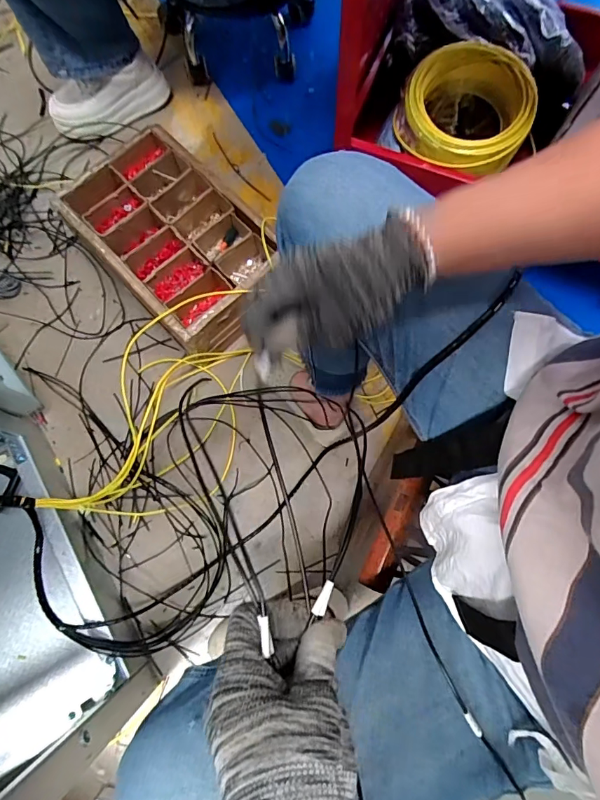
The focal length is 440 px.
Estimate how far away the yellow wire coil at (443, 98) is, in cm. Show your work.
Opposite edges: (394, 110), (537, 110)
True size ≈ 22.1 cm
Size in the image = 537 - 394 = 143 px
Distance from the camera = focal length × true size / size in the image = 440 × 22.1 / 143 = 68.0 cm
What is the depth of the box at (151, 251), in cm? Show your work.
Opposite edges: (82, 177), (239, 336)
True size ≈ 40.7 cm
Size in the image = √((239 - 82)² + (336 - 177)²) = 223 px
Distance from the camera = focal length × true size / size in the image = 440 × 40.7 / 223 = 80.3 cm
